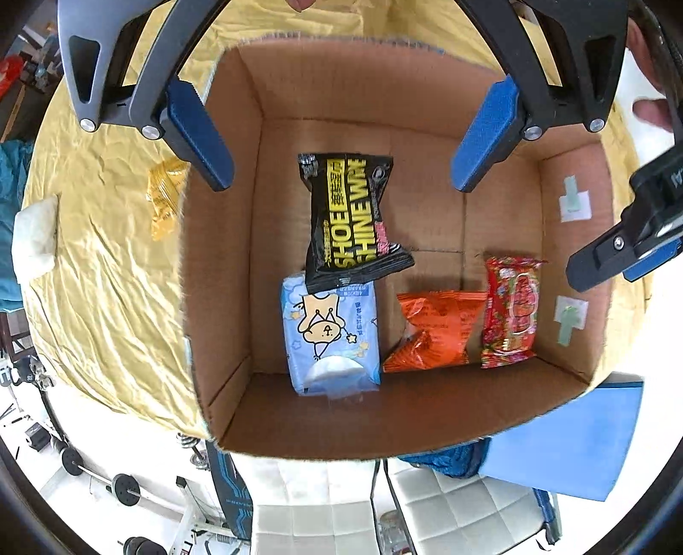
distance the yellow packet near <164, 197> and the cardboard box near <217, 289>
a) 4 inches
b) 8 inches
a
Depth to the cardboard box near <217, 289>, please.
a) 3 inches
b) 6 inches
b
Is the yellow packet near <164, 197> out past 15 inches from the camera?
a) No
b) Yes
a
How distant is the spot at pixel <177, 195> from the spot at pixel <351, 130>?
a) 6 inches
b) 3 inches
a
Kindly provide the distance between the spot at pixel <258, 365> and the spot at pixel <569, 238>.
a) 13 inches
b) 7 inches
a
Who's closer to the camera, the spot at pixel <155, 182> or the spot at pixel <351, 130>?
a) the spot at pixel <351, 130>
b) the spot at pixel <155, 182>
b
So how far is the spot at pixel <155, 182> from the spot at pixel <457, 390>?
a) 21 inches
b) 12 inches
b
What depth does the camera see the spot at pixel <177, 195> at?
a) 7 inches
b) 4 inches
a
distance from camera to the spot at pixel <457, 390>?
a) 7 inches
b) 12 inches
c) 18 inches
a
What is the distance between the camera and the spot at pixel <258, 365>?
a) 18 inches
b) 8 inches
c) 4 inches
b
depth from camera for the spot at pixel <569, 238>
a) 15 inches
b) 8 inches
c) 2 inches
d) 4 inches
b
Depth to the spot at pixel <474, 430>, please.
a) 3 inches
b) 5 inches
b
